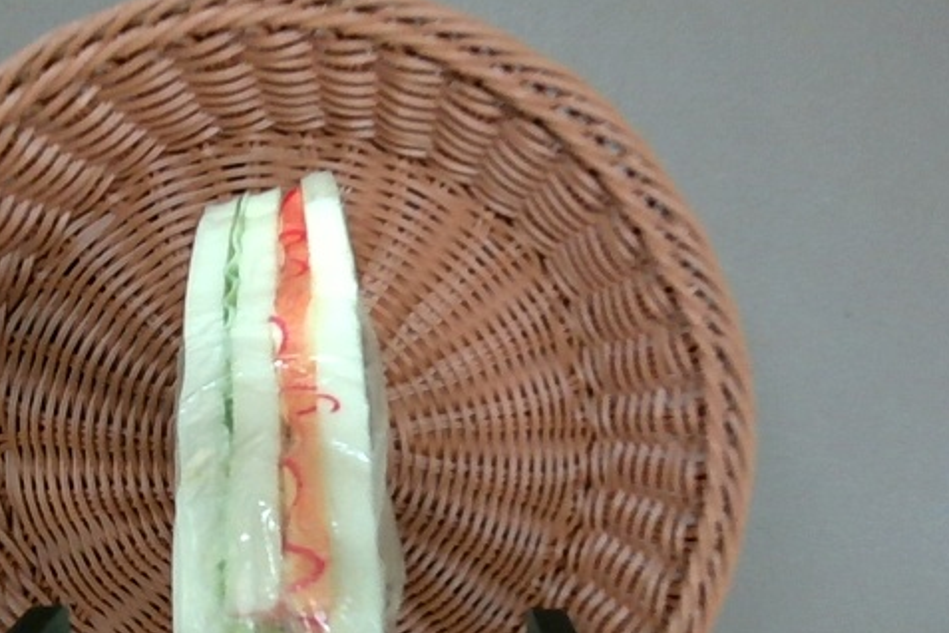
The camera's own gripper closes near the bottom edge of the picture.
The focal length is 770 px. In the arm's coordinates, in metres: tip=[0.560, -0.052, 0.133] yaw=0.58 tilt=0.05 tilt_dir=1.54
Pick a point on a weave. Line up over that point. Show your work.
Weave: at (575, 385)
Spot straight below the gripper: (305, 607)
Error right in the picture ≈ 0.095 m
Error up in the picture ≈ 0.032 m
Picture right, in the arm's axes = (cos(yaw), sin(yaw)) = (cos(0.58), sin(0.58)) = (0.836, 0.548)
Picture up, in the arm's axes = (-sin(yaw), cos(yaw)) = (-0.548, 0.836)
Move = error right × picture right + error up × picture up = 0.095 × (0.836, 0.548) + 0.032 × (-0.548, 0.836) = (0.062, 0.079) m
New position = tip + move = (0.560, -0.052) + (0.062, 0.079) = (0.622, 0.027) m
Length of the move = √(0.062² + 0.079²) = 0.100 m
Lined up already (within 0.02 m)? 0.100 ≥ 0.02, so no
